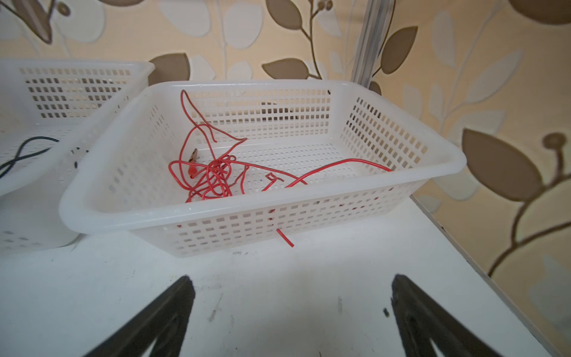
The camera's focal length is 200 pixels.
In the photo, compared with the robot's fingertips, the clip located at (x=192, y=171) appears higher.
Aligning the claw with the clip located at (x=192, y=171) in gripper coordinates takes 14.9 centimeters to the left and 4.6 centimeters down.
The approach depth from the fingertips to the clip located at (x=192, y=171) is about 21.0 centimeters.
